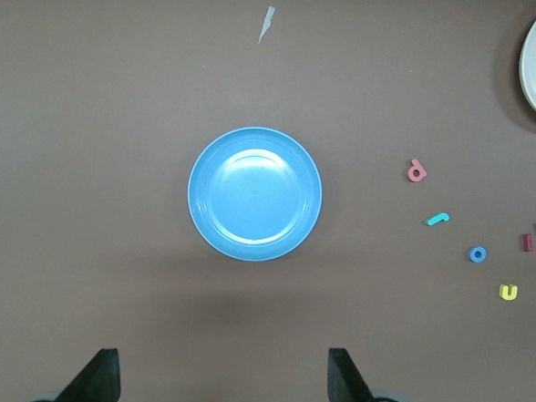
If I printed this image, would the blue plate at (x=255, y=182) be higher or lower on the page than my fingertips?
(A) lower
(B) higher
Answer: (B)
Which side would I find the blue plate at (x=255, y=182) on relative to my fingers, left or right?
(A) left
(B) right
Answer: (B)
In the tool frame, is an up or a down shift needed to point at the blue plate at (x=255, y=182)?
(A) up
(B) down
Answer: (A)
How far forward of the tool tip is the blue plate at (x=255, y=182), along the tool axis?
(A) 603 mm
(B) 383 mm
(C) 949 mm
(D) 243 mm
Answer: (B)
